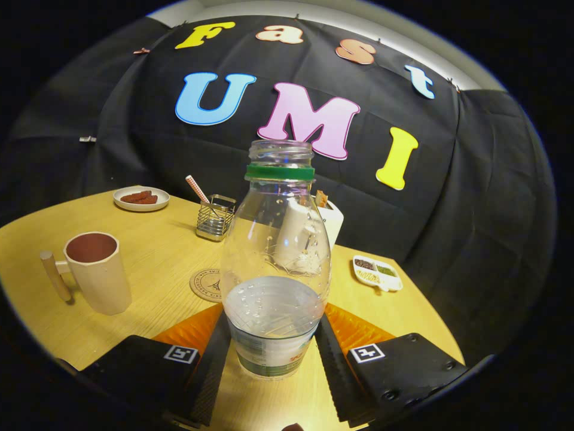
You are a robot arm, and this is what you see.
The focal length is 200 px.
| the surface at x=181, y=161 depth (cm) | 66.9 |
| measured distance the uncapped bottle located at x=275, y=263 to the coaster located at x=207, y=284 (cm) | 21.6 |
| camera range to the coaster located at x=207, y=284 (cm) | 25.2 |
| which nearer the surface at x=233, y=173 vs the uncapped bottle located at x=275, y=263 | uncapped bottle located at x=275, y=263 |
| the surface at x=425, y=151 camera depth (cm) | 65.9 |
